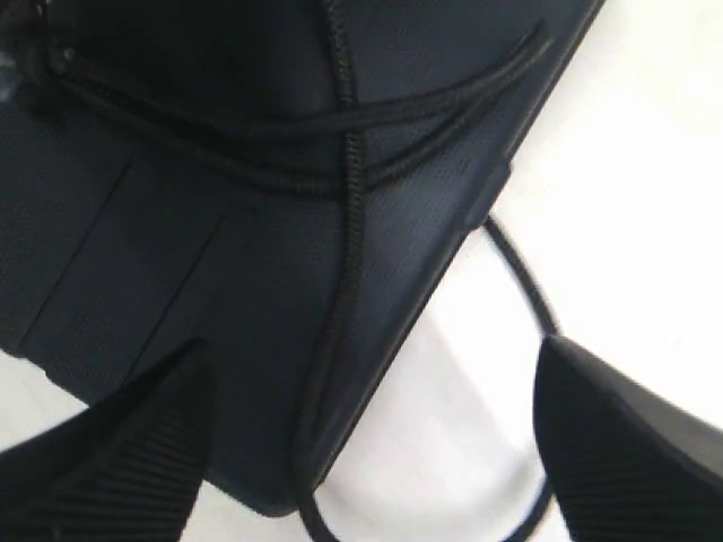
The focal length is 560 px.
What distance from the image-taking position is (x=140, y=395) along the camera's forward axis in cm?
8.9

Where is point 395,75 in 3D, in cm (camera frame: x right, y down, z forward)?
(1.2, -6.1, 19.6)

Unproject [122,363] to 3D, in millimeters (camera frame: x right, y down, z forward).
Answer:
(-81, 39, 191)

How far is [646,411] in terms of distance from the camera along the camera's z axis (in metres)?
0.086

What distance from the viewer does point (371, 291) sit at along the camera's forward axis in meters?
0.191

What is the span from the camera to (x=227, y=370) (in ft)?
0.624

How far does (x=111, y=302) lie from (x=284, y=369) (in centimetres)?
6.4

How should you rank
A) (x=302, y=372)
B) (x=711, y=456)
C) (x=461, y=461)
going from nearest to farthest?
(x=711, y=456), (x=302, y=372), (x=461, y=461)

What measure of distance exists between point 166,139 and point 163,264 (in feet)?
0.144

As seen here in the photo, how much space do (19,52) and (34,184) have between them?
1.96 inches

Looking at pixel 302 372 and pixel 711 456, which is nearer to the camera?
pixel 711 456

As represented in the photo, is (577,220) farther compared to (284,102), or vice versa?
(577,220)

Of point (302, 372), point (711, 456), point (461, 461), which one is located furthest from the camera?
point (461, 461)

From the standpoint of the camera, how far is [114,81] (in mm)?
199

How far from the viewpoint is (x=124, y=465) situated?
76mm

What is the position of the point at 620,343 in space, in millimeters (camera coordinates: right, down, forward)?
(114, 42, 247)

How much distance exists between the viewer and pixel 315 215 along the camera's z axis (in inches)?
7.59

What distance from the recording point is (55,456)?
70mm

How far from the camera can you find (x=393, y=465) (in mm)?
242

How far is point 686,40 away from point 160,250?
0.248 metres

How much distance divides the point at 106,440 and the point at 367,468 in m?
0.185

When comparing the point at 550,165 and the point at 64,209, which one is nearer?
the point at 64,209

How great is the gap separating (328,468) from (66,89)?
0.168 m
